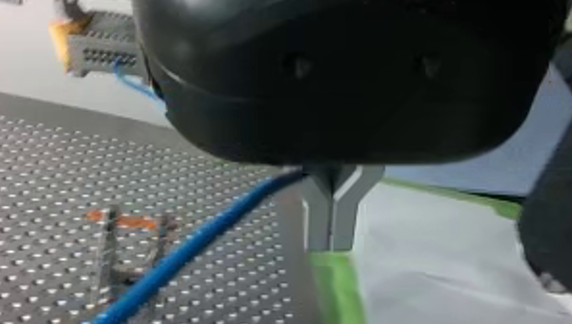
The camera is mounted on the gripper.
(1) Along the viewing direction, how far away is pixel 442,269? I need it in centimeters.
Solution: It's 64.2 cm away.
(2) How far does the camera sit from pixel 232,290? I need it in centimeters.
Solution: It's about 49.8 cm away.
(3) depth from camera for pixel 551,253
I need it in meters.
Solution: Around 0.729 m.
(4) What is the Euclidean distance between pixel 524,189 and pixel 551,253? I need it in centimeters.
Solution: Approximately 15.4 cm.
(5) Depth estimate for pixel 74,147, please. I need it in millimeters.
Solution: I'd estimate 643 mm.
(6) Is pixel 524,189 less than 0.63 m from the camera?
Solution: no
